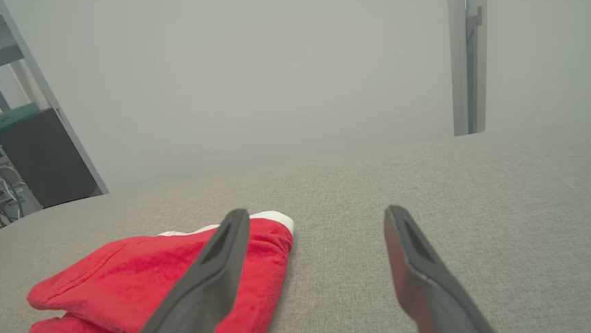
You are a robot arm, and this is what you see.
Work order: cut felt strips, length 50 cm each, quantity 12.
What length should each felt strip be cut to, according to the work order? 50 cm each.
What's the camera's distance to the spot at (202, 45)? Approx. 76.3 centimeters.
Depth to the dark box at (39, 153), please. Approx. 155.6 centimeters.
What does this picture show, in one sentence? It shows my open gripper over a grey fabric-like surface, with a soft red item with white trim lying on the left.
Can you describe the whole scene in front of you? A red, plush-looking fabric item with white trim lies on a grey, textured surface, toward the left. My two dark gripper fingers reach in from the bottom, and a plain pale wall or panel stands behind. At the far left there is a dark, boxy object with some cables near it.
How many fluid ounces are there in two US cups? Two US cups hold 16 US fluid ounces.
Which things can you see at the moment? I can see a red fabric item with white trim, a grey surface, a pale panel, a dark boxy object, some cables and my two gripper fingers.
